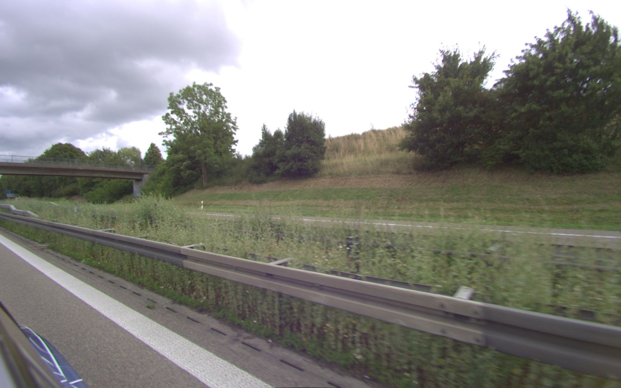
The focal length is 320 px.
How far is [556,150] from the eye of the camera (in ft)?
54.5

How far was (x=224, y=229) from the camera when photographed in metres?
7.75

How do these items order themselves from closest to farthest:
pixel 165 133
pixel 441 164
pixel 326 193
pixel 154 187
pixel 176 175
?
pixel 441 164 < pixel 326 193 < pixel 165 133 < pixel 176 175 < pixel 154 187

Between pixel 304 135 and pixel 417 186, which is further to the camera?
pixel 304 135

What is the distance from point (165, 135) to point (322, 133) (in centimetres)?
1934

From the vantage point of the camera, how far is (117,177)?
200ft

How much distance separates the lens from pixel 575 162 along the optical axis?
15.8 m

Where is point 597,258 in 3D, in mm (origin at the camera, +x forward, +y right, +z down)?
(3299, 2984, 653)

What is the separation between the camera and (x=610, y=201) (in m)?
14.0

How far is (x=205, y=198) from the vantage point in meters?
36.6

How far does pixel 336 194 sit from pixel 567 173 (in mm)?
13750

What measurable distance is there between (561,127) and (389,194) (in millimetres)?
9624

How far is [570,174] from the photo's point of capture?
53.5ft

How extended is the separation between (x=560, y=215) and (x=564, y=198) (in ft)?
3.82

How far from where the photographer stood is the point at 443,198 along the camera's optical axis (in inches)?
740

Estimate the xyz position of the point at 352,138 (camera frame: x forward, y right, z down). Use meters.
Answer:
(36.02, 5.18, -5.90)

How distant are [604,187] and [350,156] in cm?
1960

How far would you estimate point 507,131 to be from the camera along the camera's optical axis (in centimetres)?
1857

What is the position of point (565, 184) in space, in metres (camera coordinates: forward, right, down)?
(15.98, 12.85, -0.43)

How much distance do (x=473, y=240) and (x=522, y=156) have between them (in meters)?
18.6

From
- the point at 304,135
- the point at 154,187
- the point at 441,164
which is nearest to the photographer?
the point at 441,164

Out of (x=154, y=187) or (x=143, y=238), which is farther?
(x=154, y=187)

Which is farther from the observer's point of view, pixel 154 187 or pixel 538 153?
pixel 154 187
